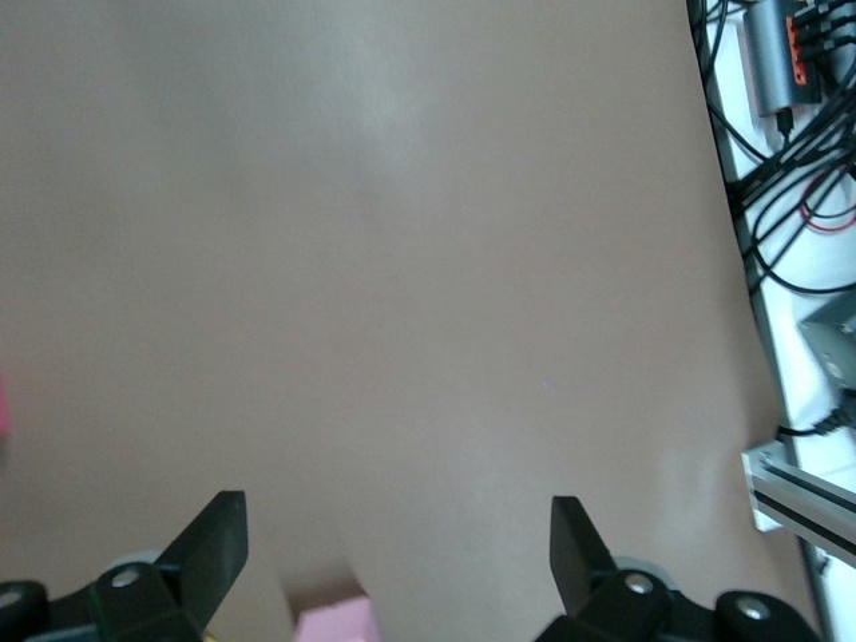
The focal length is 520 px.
How far does the pink block at (345, 621) sit from the gripper fingertips (centimeters)?
I'd put it at 36.4 cm.

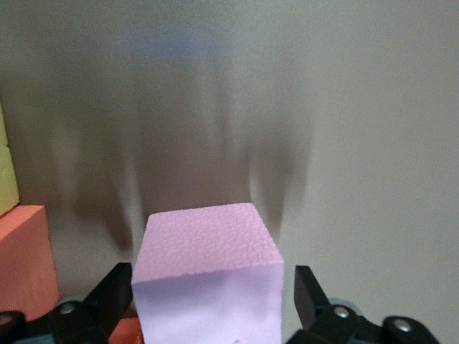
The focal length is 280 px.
How far does the matte pink foam cube sit from the gripper fingertips (centimeters)?
I'd put it at 6.2 cm.

